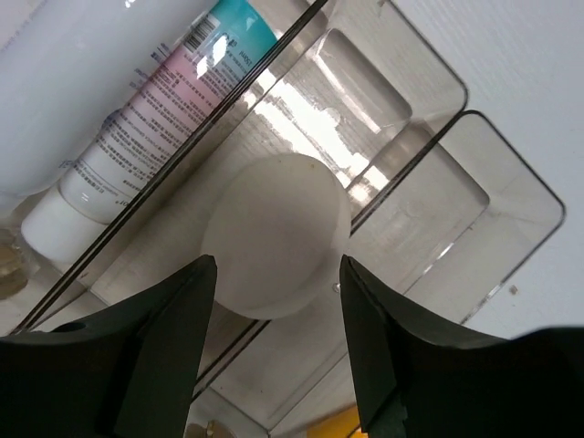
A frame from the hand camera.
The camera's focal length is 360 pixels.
(1) To move the small white bottle @ (82, 55) away from the middle of the image, do I slide it left or right?
Solution: left
(2) If the round pale puff were knocked directly away from the small white bottle @ (82, 55), would it slide toward the right or left edge of the picture?
Solution: right
